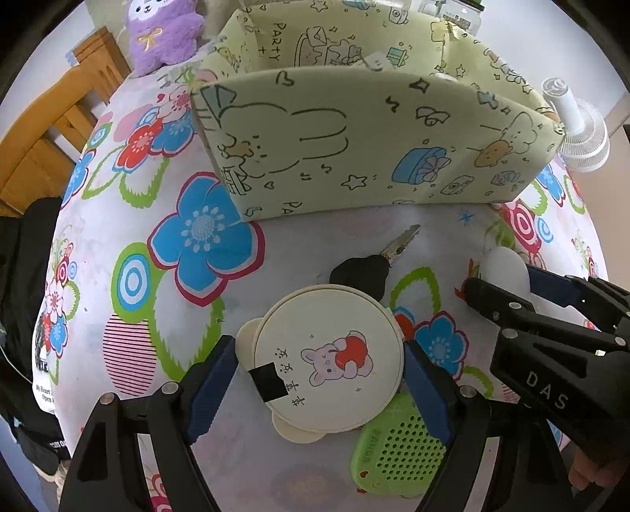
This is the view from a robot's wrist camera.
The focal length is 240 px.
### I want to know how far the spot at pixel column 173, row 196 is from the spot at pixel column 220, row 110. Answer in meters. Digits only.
0.118

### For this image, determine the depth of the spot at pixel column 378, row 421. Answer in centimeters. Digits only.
11.3

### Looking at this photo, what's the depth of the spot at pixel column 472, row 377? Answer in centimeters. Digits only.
12.5

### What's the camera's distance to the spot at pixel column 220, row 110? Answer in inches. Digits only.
2.4

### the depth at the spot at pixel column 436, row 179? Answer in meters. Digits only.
0.114

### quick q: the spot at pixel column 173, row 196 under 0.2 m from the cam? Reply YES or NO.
YES

